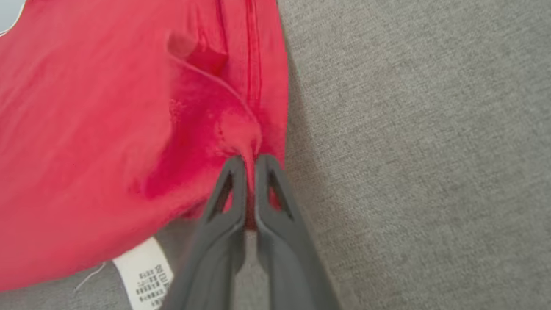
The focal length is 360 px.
Estimate the real-world distance between the point at x=310, y=65 and the point at x=353, y=301. Tell me briefly.
Estimated: 99mm.
I'm trying to tell which is farther from the camera, the point at x=179, y=120 or the point at x=353, y=301. Tell me briefly.
The point at x=179, y=120 sits farther back.
What's the distance between the point at x=109, y=42 and the point at x=476, y=114? Tell me briefly.
Straight line: 220mm.
Determine whether the point at x=109, y=42 or the point at x=310, y=65 is closer to the camera. Tell me briefly.
Pretty sure it's the point at x=310, y=65.
I want to know how far the point at x=179, y=120 is from the point at x=326, y=199. Tell me briefly.
Roughly 73mm in a straight line.
What's the depth of the point at x=326, y=199 in this frame? Tell me briefly.
Approximately 142mm.
Checking: how far is the point at x=476, y=114 from my camera right now? Tell me briefly.
It's 129mm away.
